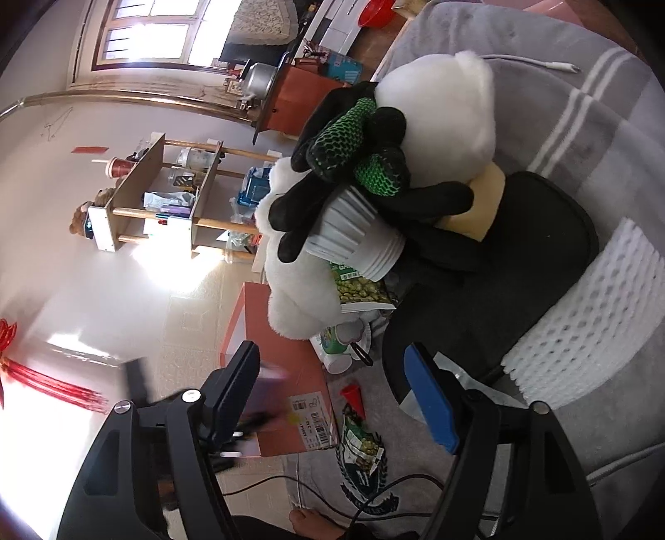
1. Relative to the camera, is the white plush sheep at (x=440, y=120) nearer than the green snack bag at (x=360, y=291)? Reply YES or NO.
YES
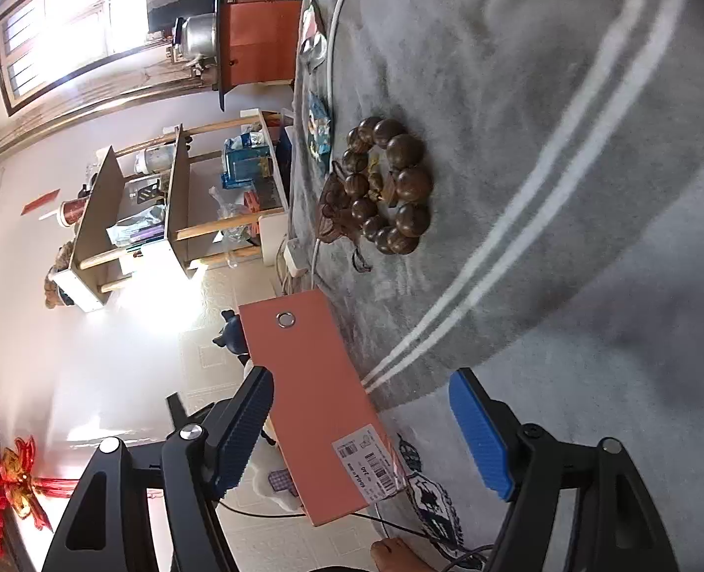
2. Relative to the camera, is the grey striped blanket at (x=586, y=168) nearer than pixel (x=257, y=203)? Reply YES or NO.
YES
